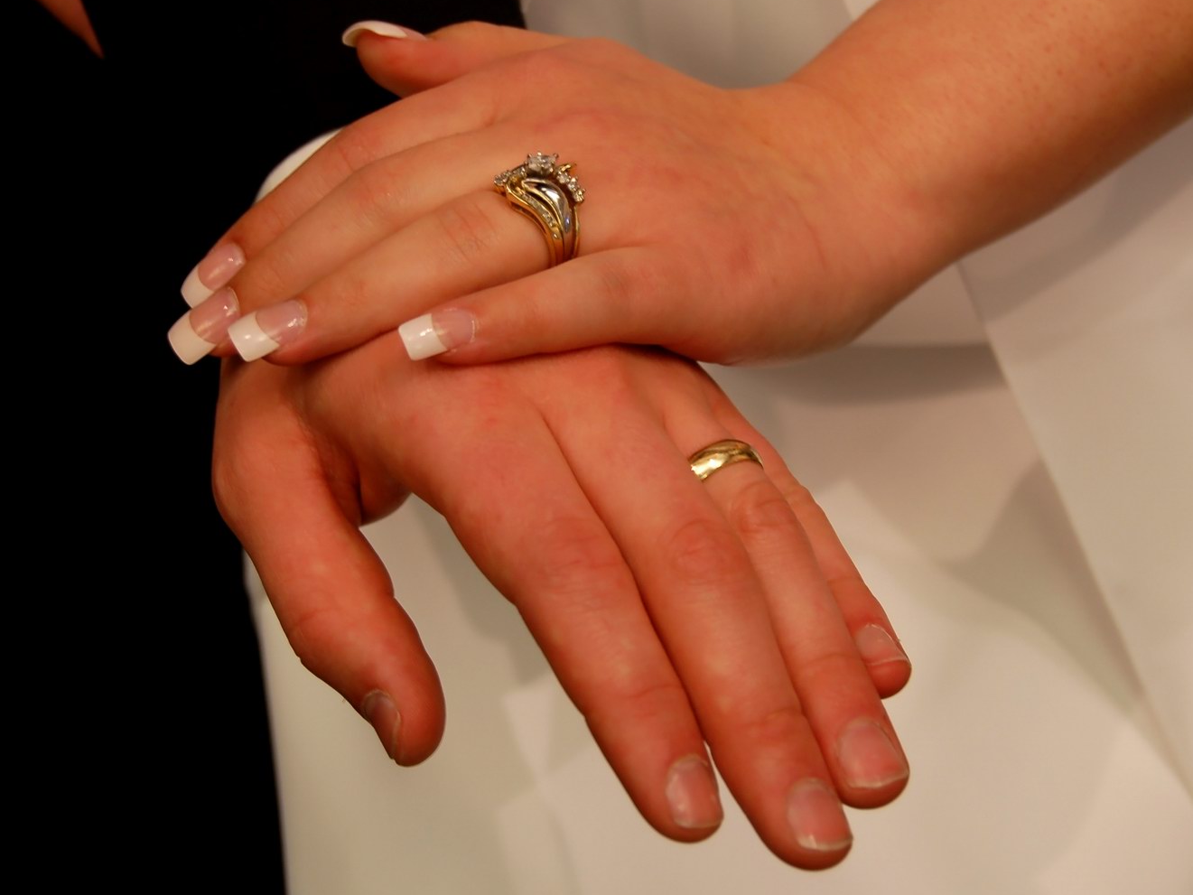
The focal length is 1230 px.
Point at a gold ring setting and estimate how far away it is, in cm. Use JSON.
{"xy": [547, 200], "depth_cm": 23.7}
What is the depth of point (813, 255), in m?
0.259
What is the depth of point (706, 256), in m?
0.242
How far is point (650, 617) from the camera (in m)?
0.214
